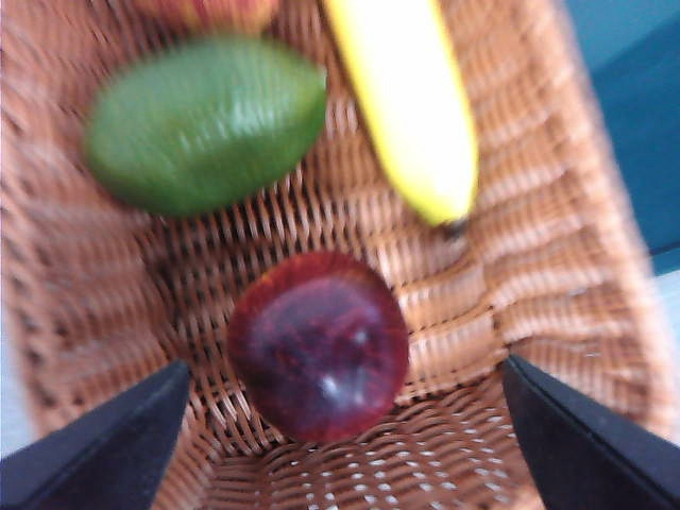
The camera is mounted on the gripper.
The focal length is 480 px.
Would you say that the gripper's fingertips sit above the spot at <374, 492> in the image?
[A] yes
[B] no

A

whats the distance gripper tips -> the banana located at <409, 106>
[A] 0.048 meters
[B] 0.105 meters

B

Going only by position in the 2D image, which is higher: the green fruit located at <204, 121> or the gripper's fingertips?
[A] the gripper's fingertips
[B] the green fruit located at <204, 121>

B

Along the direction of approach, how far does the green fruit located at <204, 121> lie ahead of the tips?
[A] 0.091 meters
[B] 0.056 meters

B

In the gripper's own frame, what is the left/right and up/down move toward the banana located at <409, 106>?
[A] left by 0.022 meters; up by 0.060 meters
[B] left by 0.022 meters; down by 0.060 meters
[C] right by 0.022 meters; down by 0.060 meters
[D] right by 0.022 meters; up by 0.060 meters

D

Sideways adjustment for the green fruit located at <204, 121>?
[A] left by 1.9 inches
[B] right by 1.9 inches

A

